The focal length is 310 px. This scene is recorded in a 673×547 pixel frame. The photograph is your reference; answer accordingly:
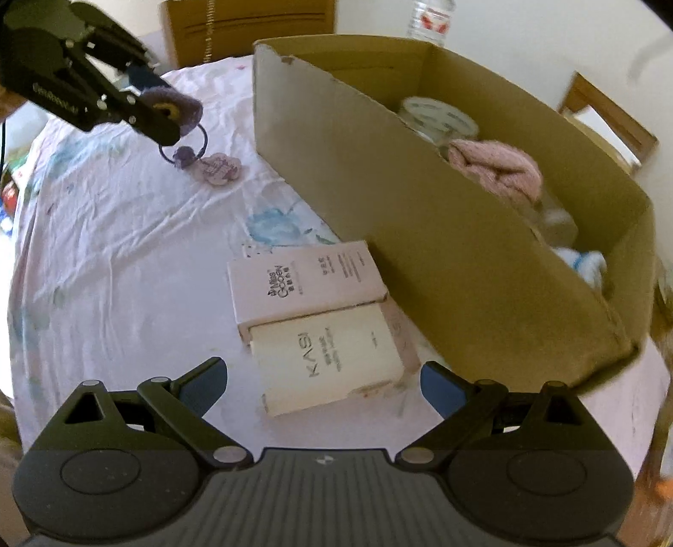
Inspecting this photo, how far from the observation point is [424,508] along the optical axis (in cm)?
3.9

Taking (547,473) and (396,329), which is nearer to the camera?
(547,473)

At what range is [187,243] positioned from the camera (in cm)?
20.1

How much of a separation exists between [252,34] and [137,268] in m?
0.599

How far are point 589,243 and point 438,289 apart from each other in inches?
8.66

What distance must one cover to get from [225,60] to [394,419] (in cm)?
56.3

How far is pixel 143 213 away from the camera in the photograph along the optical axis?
212 mm

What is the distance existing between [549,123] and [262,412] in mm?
328

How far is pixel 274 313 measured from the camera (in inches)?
5.84

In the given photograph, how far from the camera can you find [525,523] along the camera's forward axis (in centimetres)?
3.1

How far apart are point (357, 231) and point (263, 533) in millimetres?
170

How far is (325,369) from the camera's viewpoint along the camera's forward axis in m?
0.133

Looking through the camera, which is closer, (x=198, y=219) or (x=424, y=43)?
(x=198, y=219)

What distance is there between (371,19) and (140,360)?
1896 mm

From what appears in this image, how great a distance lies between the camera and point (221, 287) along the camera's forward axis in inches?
7.29

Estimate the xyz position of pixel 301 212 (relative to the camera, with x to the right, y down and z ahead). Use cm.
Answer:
(-2.5, -4.5, 22.9)

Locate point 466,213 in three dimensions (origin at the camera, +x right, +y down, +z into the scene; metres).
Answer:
(0.050, -0.024, 0.115)

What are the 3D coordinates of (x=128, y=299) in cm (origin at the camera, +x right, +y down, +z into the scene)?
(-13.1, 1.5, 16.9)

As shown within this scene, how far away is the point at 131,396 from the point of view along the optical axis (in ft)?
0.236

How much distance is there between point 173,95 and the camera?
16.9 cm

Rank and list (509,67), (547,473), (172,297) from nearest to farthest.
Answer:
1. (547,473)
2. (172,297)
3. (509,67)

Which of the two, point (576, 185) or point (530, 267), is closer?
point (530, 267)

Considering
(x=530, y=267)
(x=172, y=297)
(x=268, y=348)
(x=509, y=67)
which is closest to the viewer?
(x=530, y=267)
